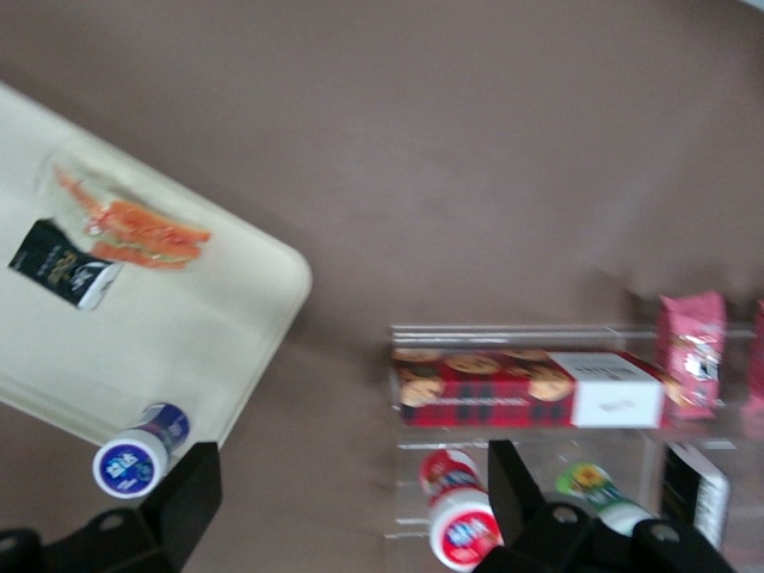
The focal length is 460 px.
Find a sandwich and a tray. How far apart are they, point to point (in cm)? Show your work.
Sandwich: pixel (137, 227), depth ≈ 42.8 cm
Tray: pixel (180, 357), depth ≈ 45.7 cm
Difference in the image plane ≈ 12.9 cm
Depth difference = 45.7 - 42.8 = 2.9 cm
Straight-line distance = √(difference in the image plane² + depth difference²) = √(12.9² + 2.9²) = 13.2 cm
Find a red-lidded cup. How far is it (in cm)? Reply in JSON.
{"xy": [461, 525], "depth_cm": 32.1}
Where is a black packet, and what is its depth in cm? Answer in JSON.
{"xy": [63, 265], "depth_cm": 40.9}
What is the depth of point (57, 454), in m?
0.46
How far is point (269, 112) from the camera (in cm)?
43.5
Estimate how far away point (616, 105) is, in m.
0.46
